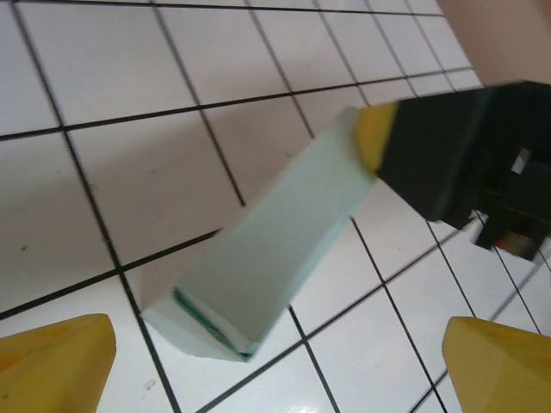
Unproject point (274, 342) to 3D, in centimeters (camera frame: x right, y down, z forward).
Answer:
(0.0, 9.6, 24.4)

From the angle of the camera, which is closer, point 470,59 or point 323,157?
point 323,157

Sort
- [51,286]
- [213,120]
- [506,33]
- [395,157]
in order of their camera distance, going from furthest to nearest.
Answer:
1. [506,33]
2. [213,120]
3. [51,286]
4. [395,157]

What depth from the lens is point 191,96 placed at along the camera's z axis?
276 millimetres

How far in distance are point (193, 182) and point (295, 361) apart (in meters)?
0.151

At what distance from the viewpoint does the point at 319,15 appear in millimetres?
394

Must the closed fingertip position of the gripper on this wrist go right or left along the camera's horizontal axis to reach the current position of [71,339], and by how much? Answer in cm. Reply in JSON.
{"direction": "left", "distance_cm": 4.7}

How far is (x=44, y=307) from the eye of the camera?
0.187 metres

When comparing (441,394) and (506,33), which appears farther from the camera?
(506,33)

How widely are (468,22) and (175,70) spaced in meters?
0.555

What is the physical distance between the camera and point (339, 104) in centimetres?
36.1

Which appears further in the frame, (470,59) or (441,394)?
(470,59)

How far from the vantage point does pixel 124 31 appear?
10.40 inches

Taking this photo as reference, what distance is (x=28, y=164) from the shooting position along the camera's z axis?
0.672ft

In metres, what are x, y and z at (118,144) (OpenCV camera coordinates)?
(-0.108, -0.045, 0.235)

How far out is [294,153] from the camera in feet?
1.013

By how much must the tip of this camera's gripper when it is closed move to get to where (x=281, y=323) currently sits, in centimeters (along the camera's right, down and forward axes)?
(0.4, 5.1, 15.8)

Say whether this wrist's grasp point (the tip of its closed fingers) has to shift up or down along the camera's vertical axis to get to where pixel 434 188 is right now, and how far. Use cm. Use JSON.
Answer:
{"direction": "up", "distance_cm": 4.3}

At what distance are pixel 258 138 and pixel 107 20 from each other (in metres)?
0.147

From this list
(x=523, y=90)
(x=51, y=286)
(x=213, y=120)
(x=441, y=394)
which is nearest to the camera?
(x=523, y=90)

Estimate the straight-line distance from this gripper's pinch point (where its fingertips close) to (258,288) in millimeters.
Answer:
35

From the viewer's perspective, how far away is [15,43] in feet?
0.730

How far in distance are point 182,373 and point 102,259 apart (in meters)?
0.086

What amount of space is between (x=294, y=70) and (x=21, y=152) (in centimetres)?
24.7

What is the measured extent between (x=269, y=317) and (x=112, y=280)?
0.423ft

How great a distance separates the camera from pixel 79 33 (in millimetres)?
246

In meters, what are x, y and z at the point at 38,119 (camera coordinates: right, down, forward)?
(-0.150, -0.057, 0.215)
